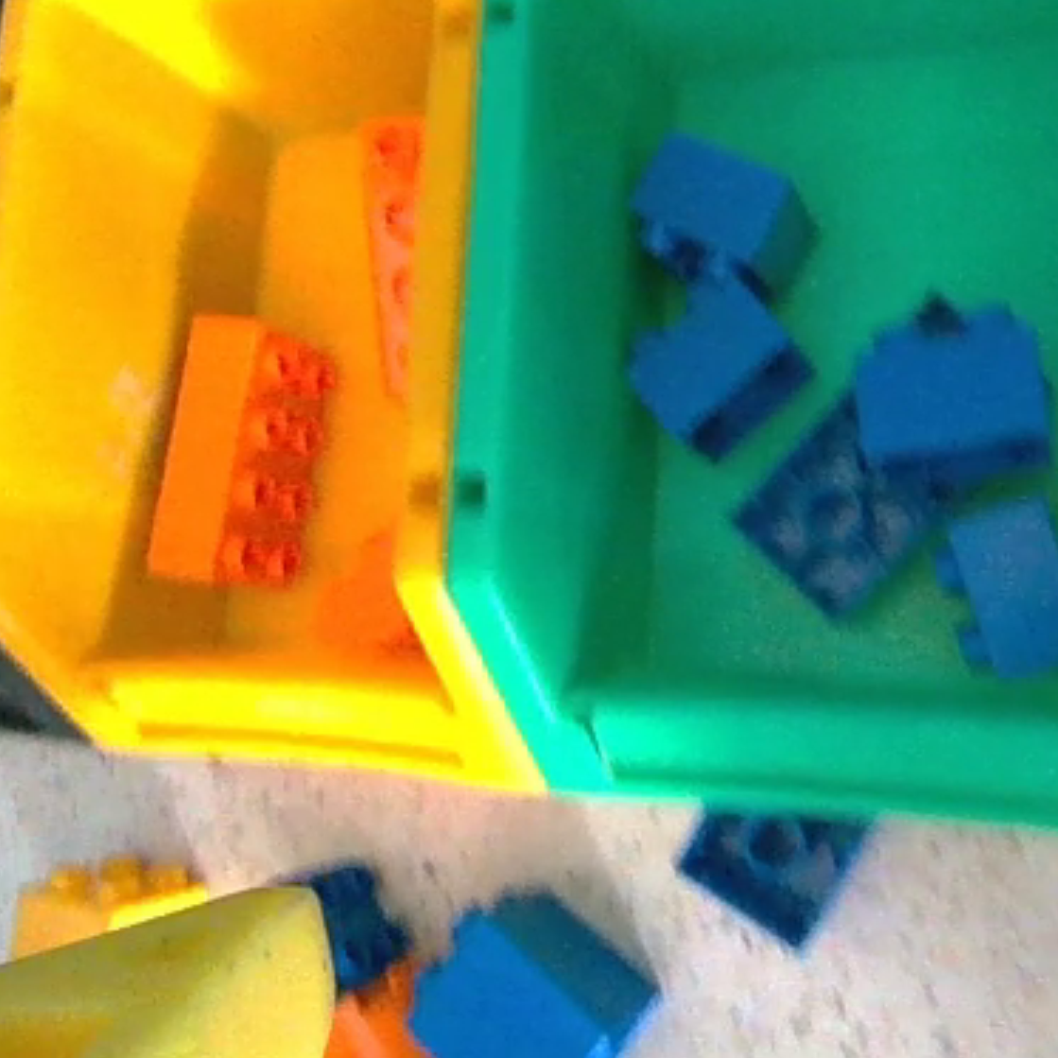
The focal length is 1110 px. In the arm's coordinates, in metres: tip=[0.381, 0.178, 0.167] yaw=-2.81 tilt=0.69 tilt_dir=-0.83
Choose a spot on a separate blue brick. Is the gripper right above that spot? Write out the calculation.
Separate blue brick: at (772, 866)
Where the gripper would land: (908, 815)
Error right in the picture ~ -0.030 m
Error up in the picture ~ -0.013 m
Picture right, in the arm's axes = (cos(yaw), sin(yaw)) = (cos(-2.81), sin(-2.81)) = (-0.946, -0.326)
Picture up, in the arm's axes = (-sin(yaw), cos(yaw)) = (0.326, -0.946)
Move = error right * picture right + error up * picture up = -0.030 * (-0.946, -0.326) + (-0.013) * (0.326, -0.946) = (0.024, 0.022) m
Target = tip + move = (0.381, 0.178) + (0.024, 0.022) = (0.405, 0.200) m
Distance to move = sqrt(0.024**2 + 0.022**2) = 0.033 m
Lined up (within 0.02 m)? 0.033 >= 0.02, so no
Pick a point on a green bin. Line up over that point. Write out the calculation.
Green bin: at (546, 265)
Where the gripper would land: (908, 815)
Error right in the picture ~ -0.058 m
Error up in the picture ~ 0.100 m
Picture right, in the arm's axes = (cos(yaw), sin(yaw)) = (cos(-2.81), sin(-2.81)) = (-0.946, -0.326)
Picture up, in the arm's axes = (-sin(yaw), cos(yaw)) = (0.326, -0.946)
Move = error right * picture right + error up * picture up = -0.058 * (-0.946, -0.326) + 0.100 * (0.326, -0.946) = (0.087, -0.076) m
Target = tip + move = (0.381, 0.178) + (0.087, -0.076) = (0.468, 0.102) m
Distance to move = sqrt(0.087**2 + (-0.076)**2) = 0.116 m
Lined up before the move (within 0.02 m)? 0.116 >= 0.02, so no
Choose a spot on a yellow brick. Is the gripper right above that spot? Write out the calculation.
Yellow brick: at (114, 897)
Where the gripper would land: (908, 815)
Error right in the picture ~ -0.196 m
Error up in the picture ~ -0.027 m
Picture right, in the arm's axes = (cos(yaw), sin(yaw)) = (cos(-2.81), sin(-2.81)) = (-0.946, -0.326)
Picture up, in the arm's axes = (-sin(yaw), cos(yaw)) = (0.326, -0.946)
Move = error right * picture right + error up * picture up = -0.196 * (-0.946, -0.326) + (-0.027) * (0.326, -0.946) = (0.177, 0.089) m
Target = tip + move = (0.381, 0.178) + (0.177, 0.089) = (0.558, 0.267) m
Distance to move = sqrt(0.177**2 + 0.089**2) = 0.198 m
Lined up (within 0.02 m)? 0.198 >= 0.02, so no
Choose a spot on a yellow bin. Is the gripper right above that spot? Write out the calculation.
Yellow bin: at (63, 180)
Where the gripper would land: (908, 815)
Error right in the picture ~ -0.177 m
Error up in the picture ~ 0.137 m
Picture right, in the arm's axes = (cos(yaw), sin(yaw)) = (cos(-2.81), sin(-2.81)) = (-0.946, -0.326)
Picture up, in the arm's axes = (-sin(yaw), cos(yaw)) = (0.326, -0.946)
Move = error right * picture right + error up * picture up = -0.177 * (-0.946, -0.326) + 0.137 * (0.326, -0.946) = (0.212, -0.072) m
Target = tip + move = (0.381, 0.178) + (0.212, -0.072) = (0.593, 0.106) m
Distance to move = sqrt(0.212**2 + (-0.072)**2) = 0.224 m
Lined up (within 0.02 m)? 0.224 >= 0.02, so no
